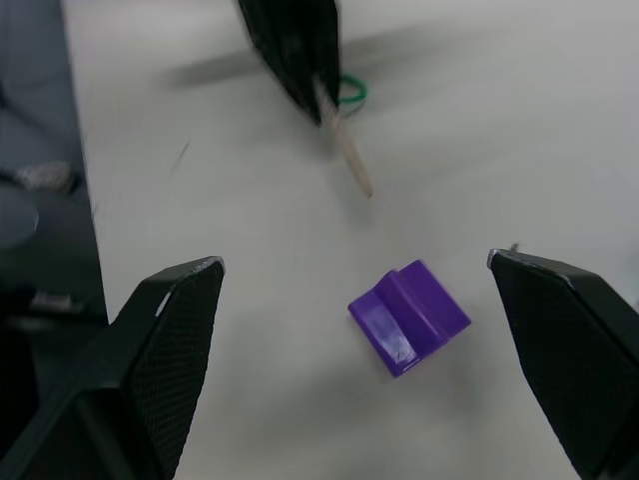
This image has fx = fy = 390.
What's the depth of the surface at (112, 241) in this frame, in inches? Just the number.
6.5

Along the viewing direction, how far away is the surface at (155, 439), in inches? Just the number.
2.4

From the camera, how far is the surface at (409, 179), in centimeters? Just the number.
17.6

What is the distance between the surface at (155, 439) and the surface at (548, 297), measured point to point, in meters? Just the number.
0.075

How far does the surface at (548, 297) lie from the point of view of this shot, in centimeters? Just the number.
7.6

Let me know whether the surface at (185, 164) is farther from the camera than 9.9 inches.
No

